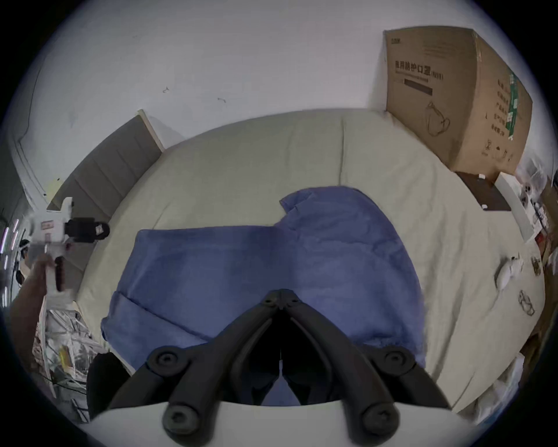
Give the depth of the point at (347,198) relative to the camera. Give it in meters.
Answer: Approx. 0.304 meters.
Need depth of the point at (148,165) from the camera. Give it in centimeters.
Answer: Approx. 83.2 centimeters.
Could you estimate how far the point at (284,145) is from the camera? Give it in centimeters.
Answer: Approx. 50.1 centimeters.
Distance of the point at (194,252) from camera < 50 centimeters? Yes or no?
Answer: Yes.
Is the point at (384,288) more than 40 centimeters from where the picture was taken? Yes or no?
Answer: No.
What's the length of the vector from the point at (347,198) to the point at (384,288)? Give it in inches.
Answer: Approx. 7.1 inches.
